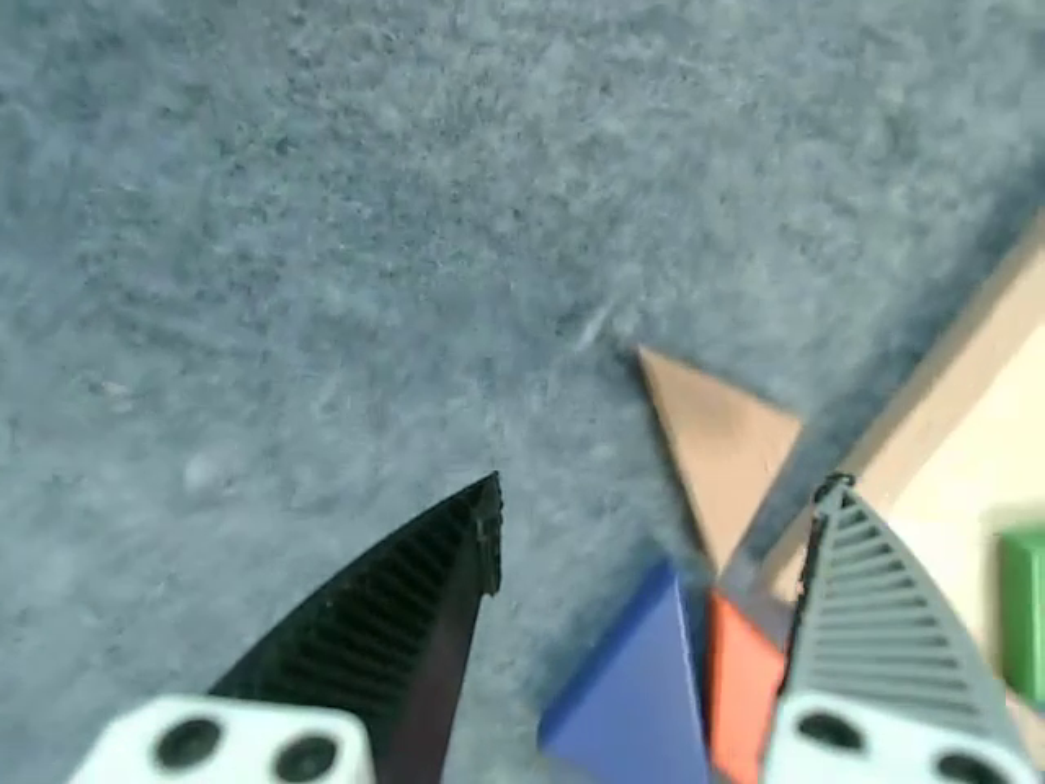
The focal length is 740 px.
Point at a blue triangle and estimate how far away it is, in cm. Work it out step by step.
Location: (626, 722)
Opposite edges: (564, 690), (693, 672)
Size in pixels = sqrt((693 - 564)^2 + (690 - 672)^2) = 130 px
True size ≈ 2.7 cm
Distance from the camera = focal length * true size / size in pixels = 740 * 2.7 / 130 = 15.4 cm
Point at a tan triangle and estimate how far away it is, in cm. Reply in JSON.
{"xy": [730, 441], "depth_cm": 14.1}
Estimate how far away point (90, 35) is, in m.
0.138
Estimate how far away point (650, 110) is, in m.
0.138
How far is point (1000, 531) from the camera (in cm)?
15.0
